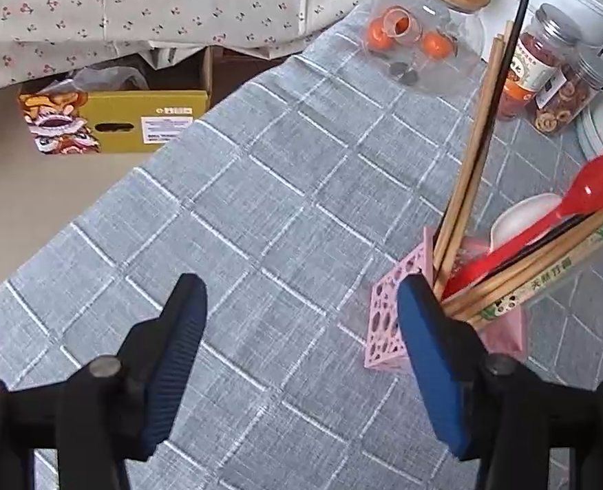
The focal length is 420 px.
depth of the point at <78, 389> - 0.073 m.
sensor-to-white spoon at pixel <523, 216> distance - 0.226 m.
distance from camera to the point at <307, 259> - 0.330 m.
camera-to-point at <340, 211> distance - 0.354 m.
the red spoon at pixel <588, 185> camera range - 0.192 m.
